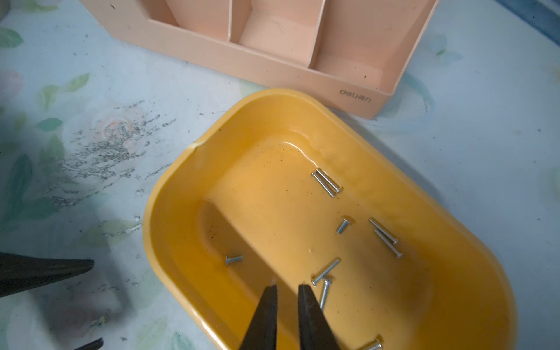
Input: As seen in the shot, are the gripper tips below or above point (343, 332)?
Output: The gripper tips appear above point (343, 332) in the shot.
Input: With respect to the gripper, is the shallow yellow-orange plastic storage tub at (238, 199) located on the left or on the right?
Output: Looks like left.
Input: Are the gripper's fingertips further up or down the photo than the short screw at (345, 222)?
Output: In the photo, the gripper's fingertips appear further down.
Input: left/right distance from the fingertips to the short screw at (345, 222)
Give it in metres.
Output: Around 0.062 metres to the right.
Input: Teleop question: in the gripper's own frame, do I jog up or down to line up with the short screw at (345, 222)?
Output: Move down.
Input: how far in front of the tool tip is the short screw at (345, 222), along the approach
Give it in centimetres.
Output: I'd say 9.9 centimetres.
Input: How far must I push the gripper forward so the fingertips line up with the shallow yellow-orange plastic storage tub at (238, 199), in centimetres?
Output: 11.2 centimetres along the approach axis.
